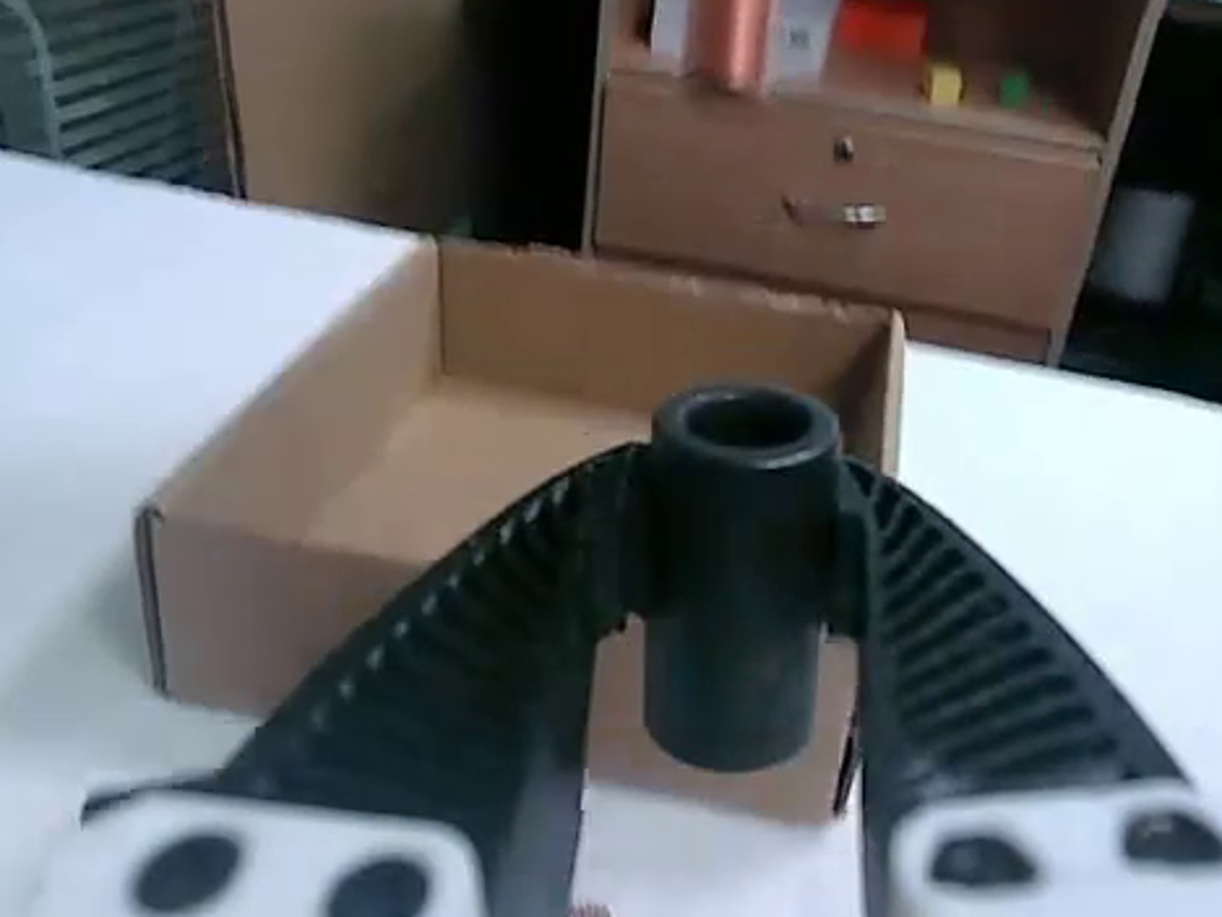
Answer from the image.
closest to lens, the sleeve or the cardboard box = the sleeve
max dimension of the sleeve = 0.042m
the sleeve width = 0.020m
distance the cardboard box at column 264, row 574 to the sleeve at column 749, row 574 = 0.147m
